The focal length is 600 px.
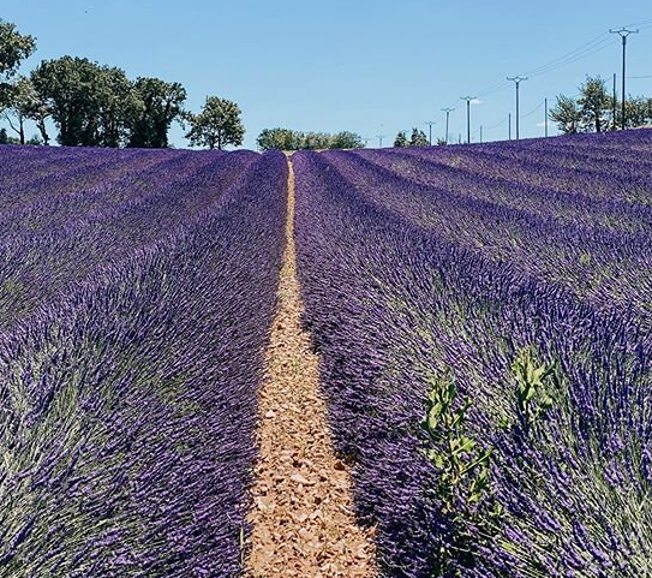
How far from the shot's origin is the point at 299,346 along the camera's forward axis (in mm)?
4423

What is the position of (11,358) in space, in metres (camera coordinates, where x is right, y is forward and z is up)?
(-1.11, 2.07, -0.25)

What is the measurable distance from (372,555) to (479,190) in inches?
315

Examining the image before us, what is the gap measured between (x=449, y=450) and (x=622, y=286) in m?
2.28

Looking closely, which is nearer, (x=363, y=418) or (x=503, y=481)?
(x=503, y=481)

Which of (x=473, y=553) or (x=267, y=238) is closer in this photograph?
(x=473, y=553)

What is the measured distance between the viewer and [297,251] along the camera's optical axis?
7.57 metres

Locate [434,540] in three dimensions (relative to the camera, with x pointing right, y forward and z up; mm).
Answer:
(307, 1709, -713)

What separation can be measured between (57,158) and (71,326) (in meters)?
15.4

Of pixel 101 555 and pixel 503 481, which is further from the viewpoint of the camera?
pixel 503 481

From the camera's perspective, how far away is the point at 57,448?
4.93ft

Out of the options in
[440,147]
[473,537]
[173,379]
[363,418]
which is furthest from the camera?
[440,147]

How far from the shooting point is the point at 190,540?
1585mm

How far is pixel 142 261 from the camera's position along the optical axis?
3686 mm

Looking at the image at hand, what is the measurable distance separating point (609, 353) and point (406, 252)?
2329 millimetres

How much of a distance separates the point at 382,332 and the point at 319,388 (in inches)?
33.3

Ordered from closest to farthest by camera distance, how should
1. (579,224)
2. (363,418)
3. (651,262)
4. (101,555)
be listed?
1. (101,555)
2. (363,418)
3. (651,262)
4. (579,224)

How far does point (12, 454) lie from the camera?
146 cm

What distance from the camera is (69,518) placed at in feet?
4.39

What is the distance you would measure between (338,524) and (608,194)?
7.41 m

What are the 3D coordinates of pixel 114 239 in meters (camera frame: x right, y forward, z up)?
(-1.93, 5.38, 0.45)

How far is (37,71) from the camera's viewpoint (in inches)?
1936

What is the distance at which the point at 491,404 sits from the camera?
1.95m
